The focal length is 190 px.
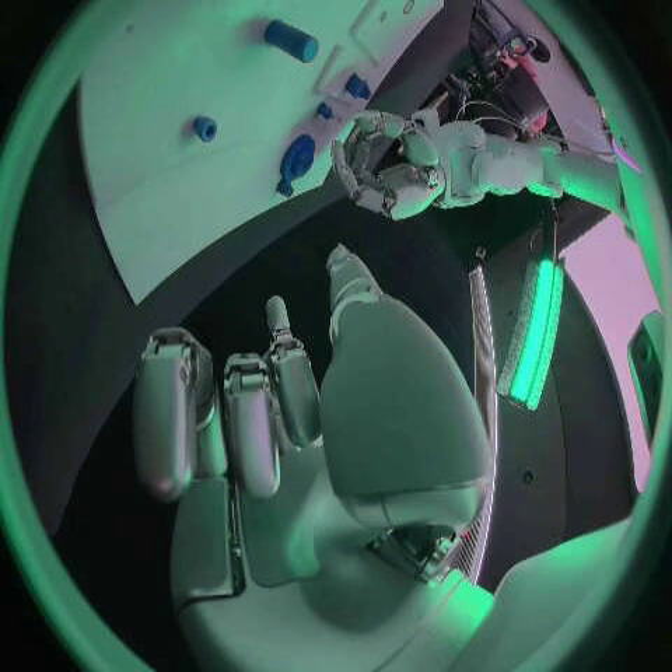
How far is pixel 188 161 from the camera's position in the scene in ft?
0.324

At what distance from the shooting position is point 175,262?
168 millimetres

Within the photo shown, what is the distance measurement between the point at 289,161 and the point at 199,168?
131mm

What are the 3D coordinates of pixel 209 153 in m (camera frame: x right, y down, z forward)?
(-0.104, -0.125, 0.112)

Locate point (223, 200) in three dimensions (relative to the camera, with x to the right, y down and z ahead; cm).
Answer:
(-12.4, -12.4, 17.4)

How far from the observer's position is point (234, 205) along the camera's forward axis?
0.645 feet

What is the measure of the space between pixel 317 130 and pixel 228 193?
0.151 m

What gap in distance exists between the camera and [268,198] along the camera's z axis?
0.821ft

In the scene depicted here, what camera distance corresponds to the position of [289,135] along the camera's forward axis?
0.582ft

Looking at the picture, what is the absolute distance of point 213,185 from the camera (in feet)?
0.475

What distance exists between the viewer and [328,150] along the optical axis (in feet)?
0.912

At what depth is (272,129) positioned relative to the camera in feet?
0.493

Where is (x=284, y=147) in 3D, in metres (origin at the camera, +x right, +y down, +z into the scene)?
(-0.059, -0.193, 0.191)

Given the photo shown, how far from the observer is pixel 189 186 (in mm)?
119
